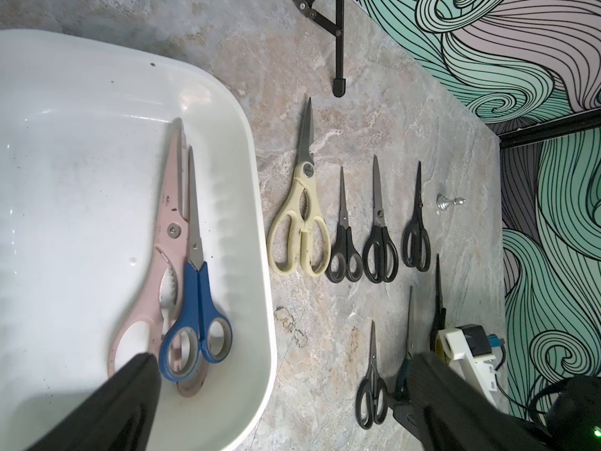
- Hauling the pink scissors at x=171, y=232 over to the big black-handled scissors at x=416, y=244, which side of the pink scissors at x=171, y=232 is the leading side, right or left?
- Right
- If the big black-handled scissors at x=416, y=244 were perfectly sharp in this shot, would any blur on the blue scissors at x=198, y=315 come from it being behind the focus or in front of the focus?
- In front of the focus
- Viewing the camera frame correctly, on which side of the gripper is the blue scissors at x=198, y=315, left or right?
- Left
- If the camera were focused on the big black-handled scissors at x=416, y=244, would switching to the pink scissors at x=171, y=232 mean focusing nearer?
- Yes
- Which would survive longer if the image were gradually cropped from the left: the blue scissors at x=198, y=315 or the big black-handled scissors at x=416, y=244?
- The big black-handled scissors
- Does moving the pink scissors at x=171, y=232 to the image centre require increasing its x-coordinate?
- Yes
